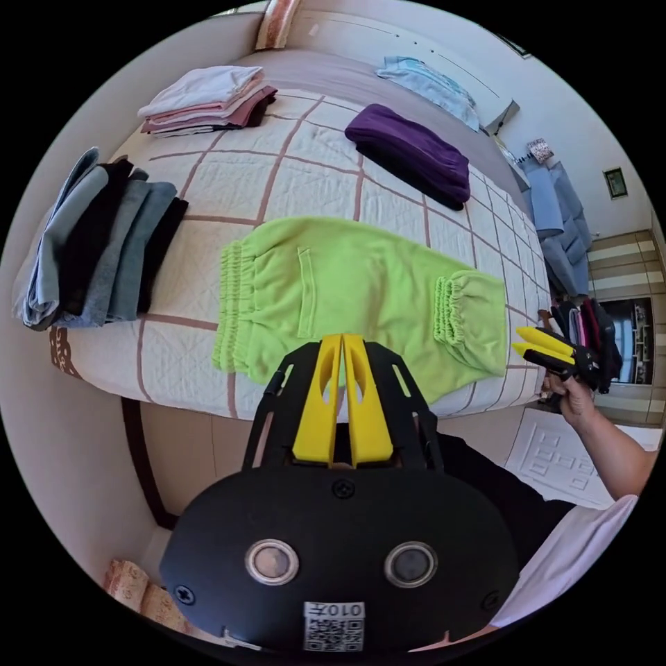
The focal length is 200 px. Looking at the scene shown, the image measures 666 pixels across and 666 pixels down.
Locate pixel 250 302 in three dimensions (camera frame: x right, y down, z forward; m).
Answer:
(-0.129, -0.056, 0.276)

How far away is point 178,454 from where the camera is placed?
77.9 cm

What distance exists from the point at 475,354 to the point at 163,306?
26.32 inches

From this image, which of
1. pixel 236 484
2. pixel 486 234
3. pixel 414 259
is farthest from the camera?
pixel 486 234

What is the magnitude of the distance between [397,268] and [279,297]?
227mm

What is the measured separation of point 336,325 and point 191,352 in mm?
257

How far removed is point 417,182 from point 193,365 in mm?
685

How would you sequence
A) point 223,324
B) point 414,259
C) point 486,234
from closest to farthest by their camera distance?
point 223,324, point 414,259, point 486,234

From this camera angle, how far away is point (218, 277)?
293 mm

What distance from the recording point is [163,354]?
26.6cm

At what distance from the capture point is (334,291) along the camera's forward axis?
0.325 m

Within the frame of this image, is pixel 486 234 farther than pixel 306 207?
Yes

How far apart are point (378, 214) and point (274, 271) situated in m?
0.275

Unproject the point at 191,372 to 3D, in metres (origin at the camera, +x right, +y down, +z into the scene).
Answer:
(-0.251, 0.056, 0.284)

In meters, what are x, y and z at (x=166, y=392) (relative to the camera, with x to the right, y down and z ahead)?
(-0.318, 0.098, 0.276)

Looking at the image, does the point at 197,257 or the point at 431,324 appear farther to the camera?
the point at 431,324

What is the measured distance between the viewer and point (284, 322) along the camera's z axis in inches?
11.59

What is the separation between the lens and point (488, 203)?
1.762ft

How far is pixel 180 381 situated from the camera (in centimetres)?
27.9

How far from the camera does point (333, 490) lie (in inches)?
1.86

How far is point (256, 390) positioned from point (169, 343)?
0.181 meters

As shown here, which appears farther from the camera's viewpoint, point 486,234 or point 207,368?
point 486,234

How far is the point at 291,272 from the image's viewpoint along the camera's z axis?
0.299m
